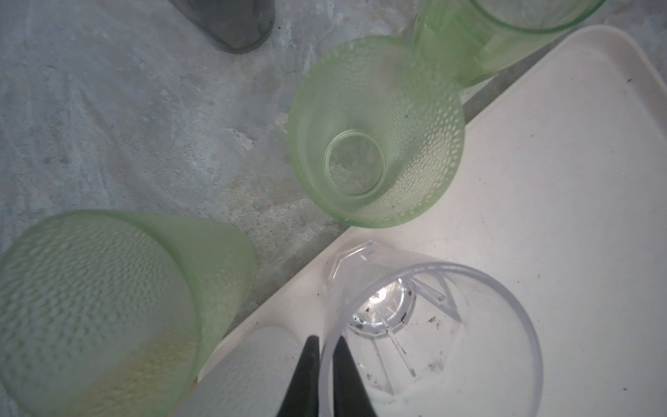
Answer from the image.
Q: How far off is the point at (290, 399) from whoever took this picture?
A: approximately 6.3 cm
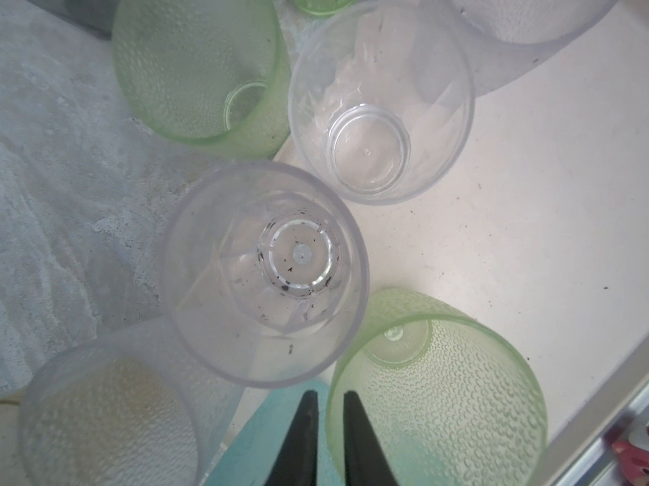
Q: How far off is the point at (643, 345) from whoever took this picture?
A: approximately 17.2 cm
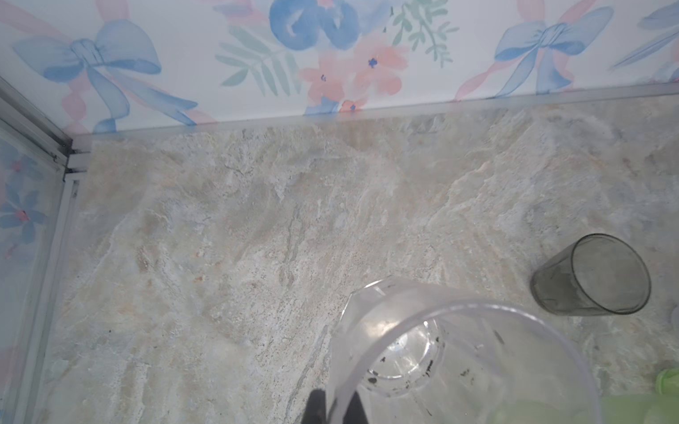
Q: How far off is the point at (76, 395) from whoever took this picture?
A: approximately 29.4 cm
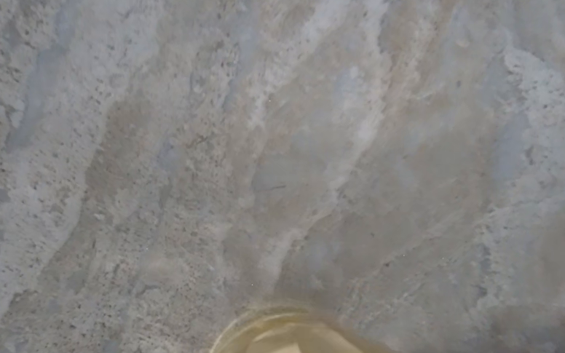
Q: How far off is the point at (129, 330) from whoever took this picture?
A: approximately 14.0 cm
